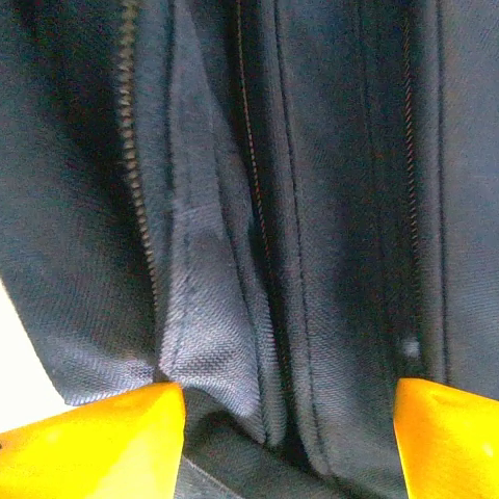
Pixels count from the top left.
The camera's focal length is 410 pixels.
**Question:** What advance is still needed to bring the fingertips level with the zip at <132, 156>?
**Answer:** 0.8cm

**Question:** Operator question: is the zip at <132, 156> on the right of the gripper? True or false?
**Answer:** false

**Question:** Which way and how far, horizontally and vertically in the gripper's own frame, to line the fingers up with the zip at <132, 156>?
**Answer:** 3.0cm left / 5.5cm up

